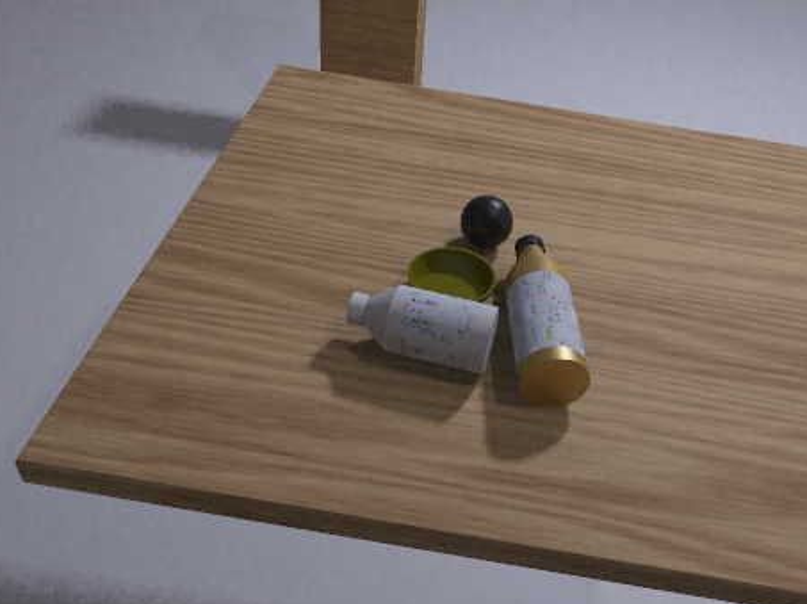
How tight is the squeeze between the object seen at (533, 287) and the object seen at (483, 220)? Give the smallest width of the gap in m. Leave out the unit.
0.022

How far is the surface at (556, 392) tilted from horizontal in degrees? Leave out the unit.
90

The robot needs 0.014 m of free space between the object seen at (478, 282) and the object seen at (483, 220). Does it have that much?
Yes.

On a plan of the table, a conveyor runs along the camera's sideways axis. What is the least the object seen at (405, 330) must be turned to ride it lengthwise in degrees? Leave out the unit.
17

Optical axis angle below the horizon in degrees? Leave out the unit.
42

